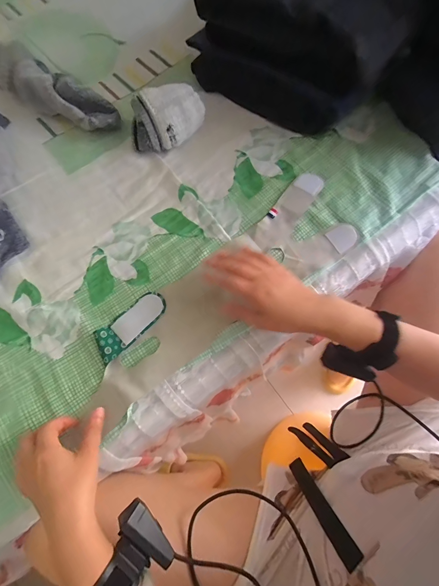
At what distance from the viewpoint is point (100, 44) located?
602 millimetres

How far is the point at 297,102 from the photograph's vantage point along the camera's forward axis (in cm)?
48.2

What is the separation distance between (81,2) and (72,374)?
30.50 inches

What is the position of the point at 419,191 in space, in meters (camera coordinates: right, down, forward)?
(0.309, -0.157, 0.453)

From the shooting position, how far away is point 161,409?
39.3 cm

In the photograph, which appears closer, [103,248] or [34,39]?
[103,248]

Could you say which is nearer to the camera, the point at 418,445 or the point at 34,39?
the point at 418,445

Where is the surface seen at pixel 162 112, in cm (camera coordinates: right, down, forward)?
(-9.1, -28.9, 46.9)

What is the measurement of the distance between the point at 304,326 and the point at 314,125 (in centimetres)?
36.0

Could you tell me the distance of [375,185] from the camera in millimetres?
463

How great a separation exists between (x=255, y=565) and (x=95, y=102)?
2.426 ft

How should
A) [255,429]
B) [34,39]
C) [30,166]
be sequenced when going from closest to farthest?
[30,166]
[34,39]
[255,429]

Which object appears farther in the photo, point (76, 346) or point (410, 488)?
point (76, 346)

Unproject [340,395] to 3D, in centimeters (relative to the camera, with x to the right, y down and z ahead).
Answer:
(31.9, 26.9, 77.1)

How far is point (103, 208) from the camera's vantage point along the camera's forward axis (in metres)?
0.49

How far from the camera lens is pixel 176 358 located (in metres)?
0.41

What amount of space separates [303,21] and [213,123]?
186mm

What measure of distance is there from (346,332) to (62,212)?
47.6 centimetres

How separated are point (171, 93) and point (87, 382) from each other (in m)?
0.46

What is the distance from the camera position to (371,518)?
32.5cm

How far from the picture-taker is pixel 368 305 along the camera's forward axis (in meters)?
0.55

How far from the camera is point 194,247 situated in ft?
1.51

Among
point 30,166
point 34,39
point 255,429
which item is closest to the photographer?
point 30,166
